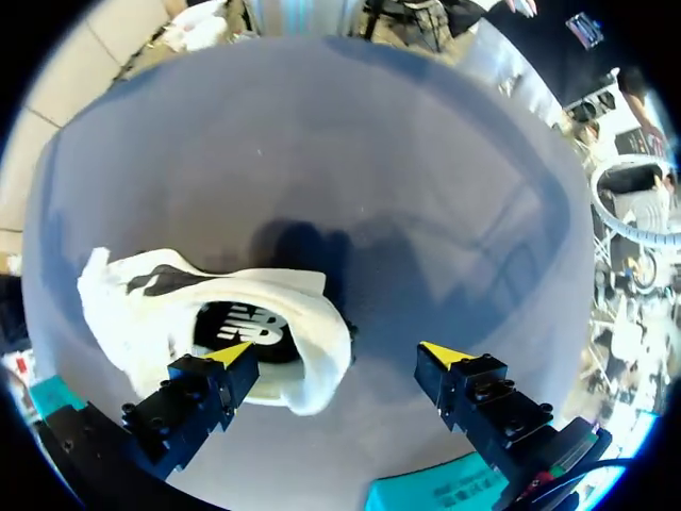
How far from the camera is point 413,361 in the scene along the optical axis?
21.2 centimetres

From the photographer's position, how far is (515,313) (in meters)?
0.231

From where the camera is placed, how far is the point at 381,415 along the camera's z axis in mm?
208

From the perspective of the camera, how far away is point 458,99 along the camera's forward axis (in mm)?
225

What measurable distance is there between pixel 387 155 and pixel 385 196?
0.045 meters

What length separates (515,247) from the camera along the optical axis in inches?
9.12

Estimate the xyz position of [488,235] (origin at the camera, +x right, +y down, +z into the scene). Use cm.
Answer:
(18.0, -3.0, 22.5)

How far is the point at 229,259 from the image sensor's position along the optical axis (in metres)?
0.192

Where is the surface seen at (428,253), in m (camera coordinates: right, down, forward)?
(0.090, -0.007, 0.215)

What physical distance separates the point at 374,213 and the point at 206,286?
15.7cm

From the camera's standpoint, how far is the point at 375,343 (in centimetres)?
20.8

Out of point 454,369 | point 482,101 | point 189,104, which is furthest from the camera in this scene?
point 482,101

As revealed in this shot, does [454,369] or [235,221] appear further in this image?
[235,221]

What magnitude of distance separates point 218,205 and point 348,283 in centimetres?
14.5

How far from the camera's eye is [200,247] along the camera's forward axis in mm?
188

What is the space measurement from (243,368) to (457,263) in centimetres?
22.0

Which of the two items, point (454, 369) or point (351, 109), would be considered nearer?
point (454, 369)

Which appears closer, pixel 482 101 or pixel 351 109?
pixel 351 109

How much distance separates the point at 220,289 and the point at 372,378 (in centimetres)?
17.4

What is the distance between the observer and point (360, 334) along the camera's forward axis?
0.676ft

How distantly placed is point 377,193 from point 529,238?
9.48 inches

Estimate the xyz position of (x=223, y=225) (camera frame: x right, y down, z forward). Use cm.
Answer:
(-10.8, -3.3, 19.1)

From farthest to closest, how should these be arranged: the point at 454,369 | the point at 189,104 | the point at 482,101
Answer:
the point at 482,101, the point at 189,104, the point at 454,369
